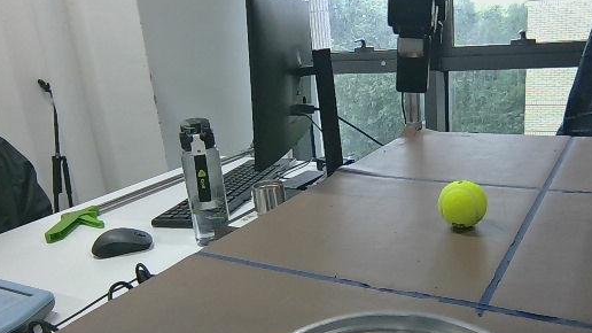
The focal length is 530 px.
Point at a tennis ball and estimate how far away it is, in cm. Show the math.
Position in the image: (464, 199)
Edges: (438, 204), (487, 204)
Span in the image = 487 − 438 = 49 px
Actual span ≈ 6.6 cm
Distance from the camera = focal length × actual span / span in the image = 530 × 6.6 / 49 = 71.4 cm
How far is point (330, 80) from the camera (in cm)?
121.2
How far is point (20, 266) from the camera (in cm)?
98.1
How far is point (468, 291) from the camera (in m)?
0.588
